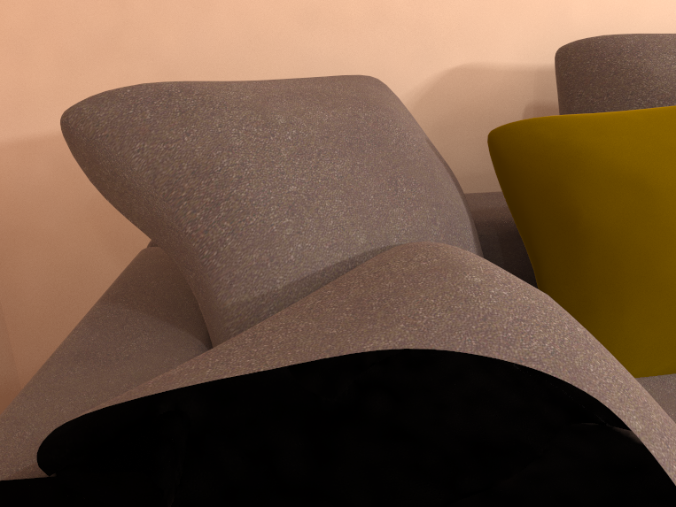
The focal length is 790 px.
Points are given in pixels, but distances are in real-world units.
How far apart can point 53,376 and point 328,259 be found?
42 centimetres

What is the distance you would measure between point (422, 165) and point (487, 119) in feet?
2.14

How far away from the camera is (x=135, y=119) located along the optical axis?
1.19 m

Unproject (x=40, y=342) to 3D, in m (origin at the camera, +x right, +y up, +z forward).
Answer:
(-0.85, -0.26, 2.26)

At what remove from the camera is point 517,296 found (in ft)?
3.19

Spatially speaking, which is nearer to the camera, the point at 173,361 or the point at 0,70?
the point at 173,361

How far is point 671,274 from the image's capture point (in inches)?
50.9

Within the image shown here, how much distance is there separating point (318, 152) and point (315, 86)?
10.6 inches

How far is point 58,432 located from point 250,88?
682 mm

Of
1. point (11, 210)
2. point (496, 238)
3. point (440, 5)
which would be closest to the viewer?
point (496, 238)

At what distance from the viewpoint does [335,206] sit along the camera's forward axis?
3.95ft

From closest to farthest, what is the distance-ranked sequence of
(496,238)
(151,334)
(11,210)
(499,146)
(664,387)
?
(151,334), (664,387), (499,146), (496,238), (11,210)

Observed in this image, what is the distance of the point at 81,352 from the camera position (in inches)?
45.8

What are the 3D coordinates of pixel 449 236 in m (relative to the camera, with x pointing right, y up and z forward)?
(0.19, 0.03, 1.36)

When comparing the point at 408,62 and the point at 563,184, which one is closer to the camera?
the point at 563,184

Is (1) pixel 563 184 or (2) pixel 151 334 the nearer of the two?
(2) pixel 151 334

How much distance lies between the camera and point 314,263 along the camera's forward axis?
1.15 meters

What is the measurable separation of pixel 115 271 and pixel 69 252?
133 mm

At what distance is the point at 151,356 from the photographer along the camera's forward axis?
113cm

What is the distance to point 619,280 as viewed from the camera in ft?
4.33

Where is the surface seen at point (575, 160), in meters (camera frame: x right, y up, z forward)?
(0.41, 0.16, 1.35)

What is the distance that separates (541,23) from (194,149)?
108cm

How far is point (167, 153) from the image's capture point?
117cm
